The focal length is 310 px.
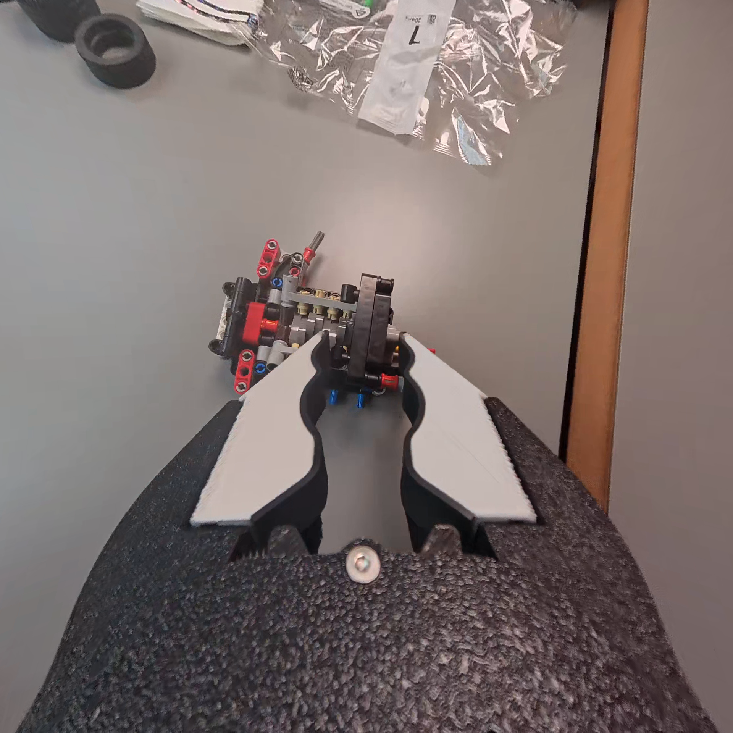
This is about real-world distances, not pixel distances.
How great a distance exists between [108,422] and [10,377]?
0.060m

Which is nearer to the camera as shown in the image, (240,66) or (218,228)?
(218,228)

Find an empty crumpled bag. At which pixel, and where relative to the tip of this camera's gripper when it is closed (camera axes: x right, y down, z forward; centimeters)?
[416,67], offset (3.5, -19.7, 6.5)

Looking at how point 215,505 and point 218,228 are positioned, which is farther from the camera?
point 218,228

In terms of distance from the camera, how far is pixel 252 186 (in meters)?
0.206

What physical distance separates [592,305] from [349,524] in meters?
0.200

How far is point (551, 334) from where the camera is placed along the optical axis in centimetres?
20.4

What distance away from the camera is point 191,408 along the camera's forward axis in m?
0.178

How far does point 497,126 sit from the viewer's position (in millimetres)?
226

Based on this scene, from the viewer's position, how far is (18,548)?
158mm

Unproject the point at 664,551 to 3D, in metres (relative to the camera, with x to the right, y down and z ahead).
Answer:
(0.147, 0.091, 0.152)

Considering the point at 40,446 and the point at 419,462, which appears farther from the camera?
the point at 40,446

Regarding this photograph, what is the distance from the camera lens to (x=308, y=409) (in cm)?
9.5

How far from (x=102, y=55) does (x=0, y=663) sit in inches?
14.29

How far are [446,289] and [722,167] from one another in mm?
192

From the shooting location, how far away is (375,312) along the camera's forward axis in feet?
0.488

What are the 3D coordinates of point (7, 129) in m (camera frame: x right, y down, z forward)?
(-0.231, -0.153, 0.198)

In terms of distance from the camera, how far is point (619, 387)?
0.165m

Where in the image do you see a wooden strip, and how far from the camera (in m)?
[607, 238], 0.198 m
